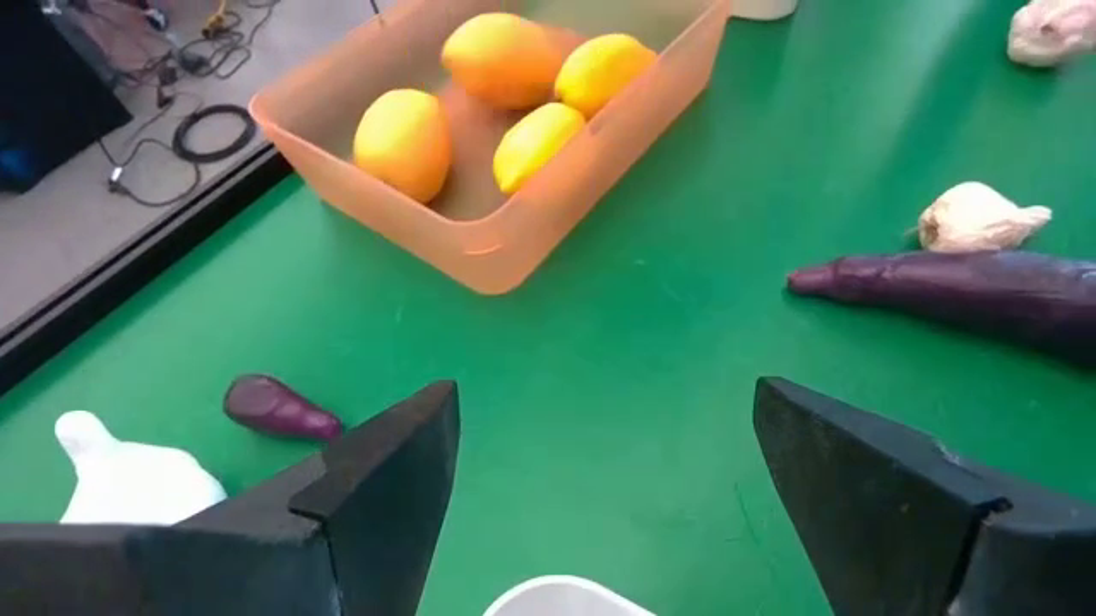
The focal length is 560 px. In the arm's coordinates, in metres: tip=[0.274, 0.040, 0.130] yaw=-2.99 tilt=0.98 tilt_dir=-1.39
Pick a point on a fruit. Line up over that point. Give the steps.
Fruit: pixel (401, 137)
Going straight down, the gripper lands at: (596, 564)
Error right in the image ≈ -0.100 m
Error up in the image ≈ 0.215 m
Image right, in the arm's axes = (cos(yaw), sin(yaw)) = (cos(-2.99), sin(-2.99)) = (-0.989, -0.151)
Image up, in the arm's axes = (-sin(yaw), cos(yaw)) = (0.151, -0.989)
Move = error right * image right + error up * image up = -0.100 * (-0.989, -0.151) + 0.215 * (0.151, -0.989) = (0.131, -0.198) m
Goal = tip + move = (0.274, 0.040) + (0.131, -0.198) = (0.405, -0.158) m
Distance to move = sqrt(0.131^2 + (-0.198)^2) = 0.237 m
Lined up before the move (within 0.02 m)? 0.237 >= 0.02, so no
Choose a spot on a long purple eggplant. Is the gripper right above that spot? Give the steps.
Long purple eggplant: pixel (1011, 293)
Going straight down, the gripper lands at: (596, 564)
Error right in the image ≈ 0.181 m
Error up in the image ≈ 0.096 m
Image right, in the arm's axes = (cos(yaw), sin(yaw)) = (cos(-2.99), sin(-2.99)) = (-0.989, -0.151)
Image up, in the arm's axes = (-sin(yaw), cos(yaw)) = (0.151, -0.989)
Move = error right * image right + error up * image up = 0.181 * (-0.989, -0.151) + 0.096 * (0.151, -0.989) = (-0.165, -0.122) m
Goal = tip + move = (0.274, 0.040) + (-0.165, -0.122) = (0.109, -0.082) m
Distance to move = sqrt((-0.165)^2 + (-0.122)^2) = 0.205 m
Lined up (within 0.02 m)? 0.205 >= 0.02, so no
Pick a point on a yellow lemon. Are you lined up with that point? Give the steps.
Yellow lemon: pixel (553, 122)
Going straight down, the gripper lands at: (596, 564)
Error right in the image ≈ -0.014 m
Error up in the image ≈ 0.222 m
Image right, in the arm's axes = (cos(yaw), sin(yaw)) = (cos(-2.99), sin(-2.99)) = (-0.989, -0.151)
Image up, in the arm's axes = (-sin(yaw), cos(yaw)) = (0.151, -0.989)
Move = error right * image right + error up * image up = -0.014 * (-0.989, -0.151) + 0.222 * (0.151, -0.989) = (0.047, -0.217) m
Goal = tip + move = (0.274, 0.040) + (0.047, -0.217) = (0.321, -0.177) m
Distance to move = sqrt(0.047^2 + (-0.217)^2) = 0.222 m
Lined up (within 0.02 m)? 0.222 >= 0.02, so no
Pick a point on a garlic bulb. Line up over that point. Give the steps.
Garlic bulb: pixel (971, 221)
Going straight down, the gripper lands at: (596, 564)
Error right in the image ≈ 0.182 m
Error up in the image ≈ 0.138 m
Image right, in the arm's axes = (cos(yaw), sin(yaw)) = (cos(-2.99), sin(-2.99)) = (-0.989, -0.151)
Image up, in the arm's axes = (-sin(yaw), cos(yaw)) = (0.151, -0.989)
Move = error right * image right + error up * image up = 0.182 * (-0.989, -0.151) + 0.138 * (0.151, -0.989) = (-0.159, -0.164) m
Goal = tip + move = (0.274, 0.040) + (-0.159, -0.164) = (0.115, -0.124) m
Distance to move = sqrt((-0.159)^2 + (-0.164)^2) = 0.228 m
Lined up before the move (within 0.02 m)? 0.228 >= 0.02, so no
